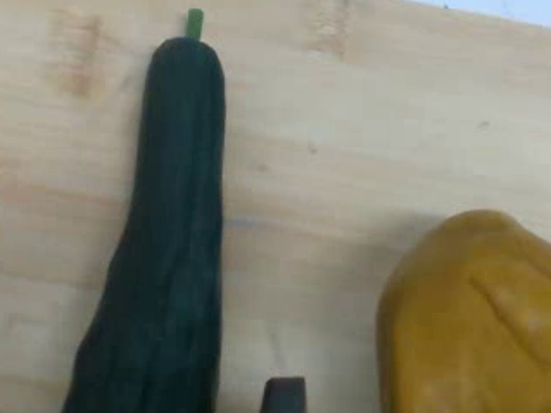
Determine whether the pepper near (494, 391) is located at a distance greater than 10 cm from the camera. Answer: Yep.
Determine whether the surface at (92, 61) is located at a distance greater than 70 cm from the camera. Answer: Nope.
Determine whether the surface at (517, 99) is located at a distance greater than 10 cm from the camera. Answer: Yep.
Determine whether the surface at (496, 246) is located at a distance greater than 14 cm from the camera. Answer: Yep.
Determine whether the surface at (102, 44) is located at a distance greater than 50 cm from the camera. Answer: Nope.
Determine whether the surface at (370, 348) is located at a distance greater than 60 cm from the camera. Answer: Nope.
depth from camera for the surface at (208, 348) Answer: 23.9 cm.
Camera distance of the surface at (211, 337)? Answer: 24.1 cm.
